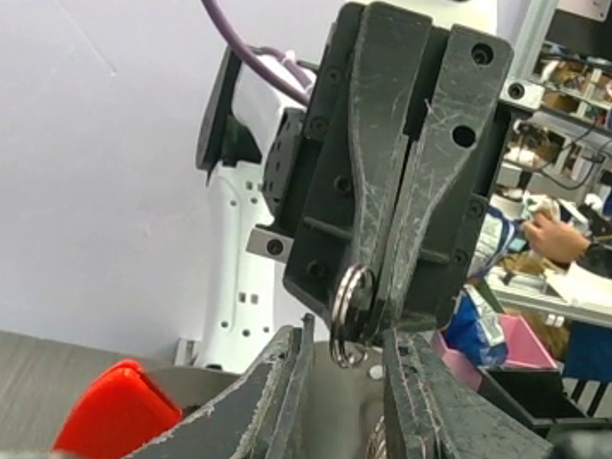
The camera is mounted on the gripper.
From where the picture was taken, the point at (239, 312) is about 54.4 cm away.
From where the picture was taken, the point at (189, 244) is about 80.1 cm away.
From where the picture was taken, the point at (503, 345) is about 87.5 cm away.
From where the picture was taken, the point at (534, 125) is about 95.9 cm away.
From where the picture was taken, the point at (588, 309) is about 131.4 cm away.
From where the picture was taken, the point at (278, 339) is about 13.3 cm away.
Seen from the camera, the point at (398, 206) lies at a depth of 18.4 cm.
The vector from the point at (534, 125) to the point at (189, 244) has a length of 52.0 cm.
